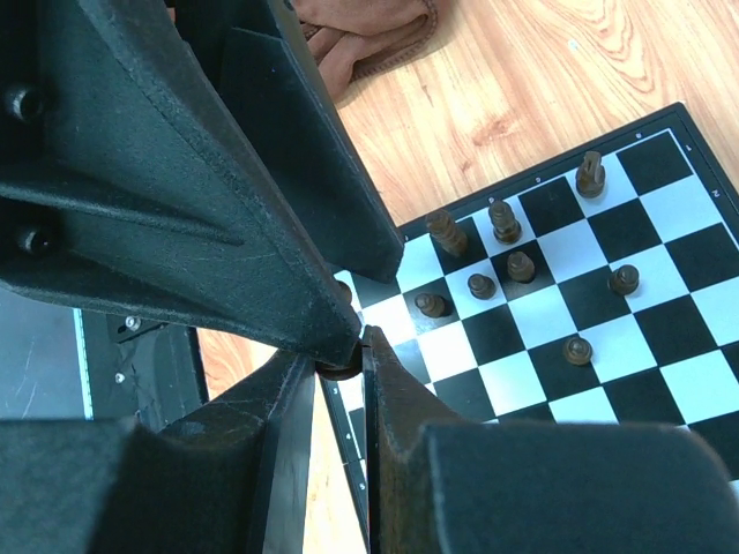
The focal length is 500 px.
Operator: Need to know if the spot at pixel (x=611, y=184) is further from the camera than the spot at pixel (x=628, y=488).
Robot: yes
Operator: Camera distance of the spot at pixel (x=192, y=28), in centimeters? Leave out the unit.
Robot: 12.2
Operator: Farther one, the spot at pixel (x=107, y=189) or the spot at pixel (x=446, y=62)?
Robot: spot at pixel (x=446, y=62)
